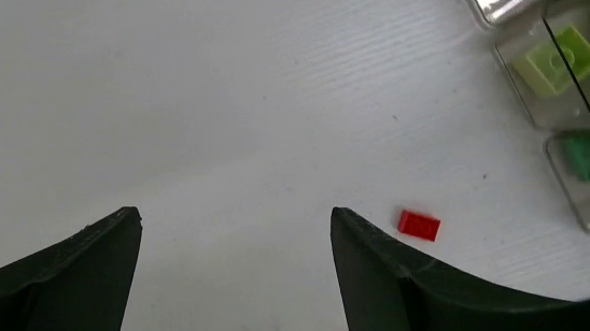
Input: If the photo were flipped upside down, which of the green brick at column 543, row 70 or the small red lego at column 421, row 226 would end up nearer the bottom edge?
Options: the small red lego | the green brick
Output: the green brick
Input: If the small red lego at column 421, row 226 is the target, which direction of camera turn would worsen the aim, left or right?
Options: right | left
Output: left
Input: Rotating the image by a half turn, which half holds the small red lego at column 421, row 226, right or left?
Options: left | right
Output: left
Input: Which side of the photo is the green brick at column 543, row 70 not on, left or right?
Options: right | left
Output: left
